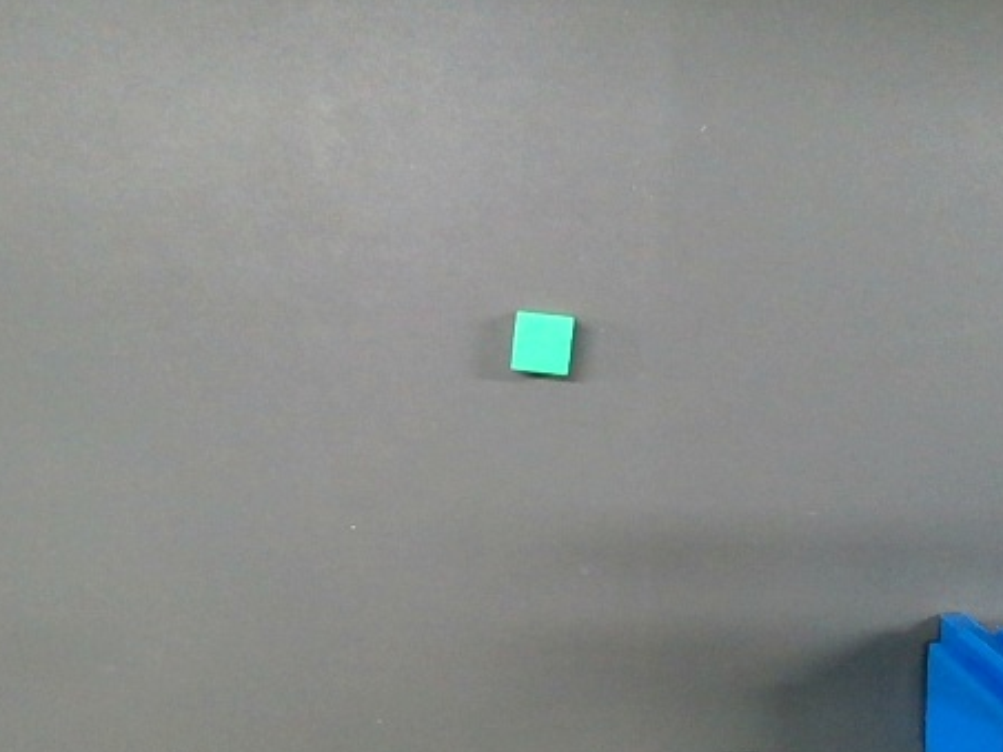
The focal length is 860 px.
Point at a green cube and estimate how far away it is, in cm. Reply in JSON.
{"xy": [544, 336], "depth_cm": 52.4}
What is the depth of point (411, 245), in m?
0.54
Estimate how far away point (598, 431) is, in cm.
56.4
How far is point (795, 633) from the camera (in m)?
0.59
